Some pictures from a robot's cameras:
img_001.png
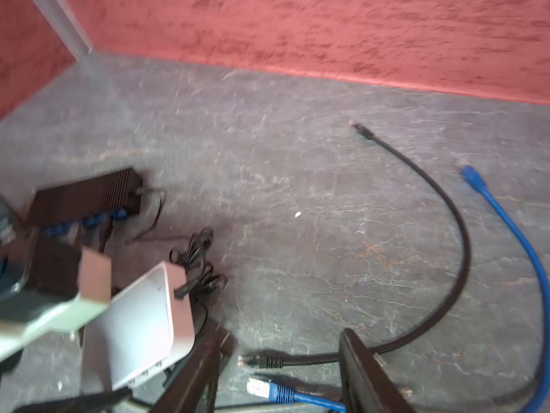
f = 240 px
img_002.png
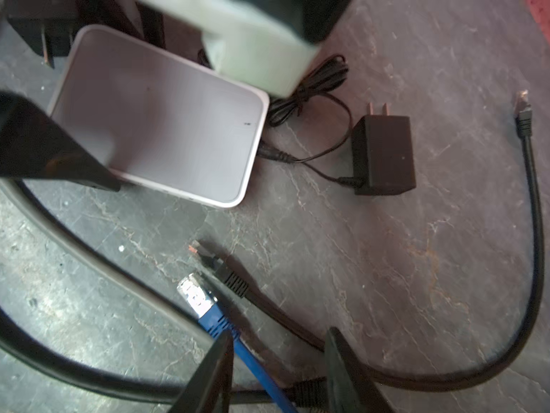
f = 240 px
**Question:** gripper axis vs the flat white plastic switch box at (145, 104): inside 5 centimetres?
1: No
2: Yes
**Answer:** 1

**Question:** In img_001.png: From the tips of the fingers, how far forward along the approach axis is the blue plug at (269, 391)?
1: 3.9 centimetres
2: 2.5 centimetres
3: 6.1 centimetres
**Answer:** 3

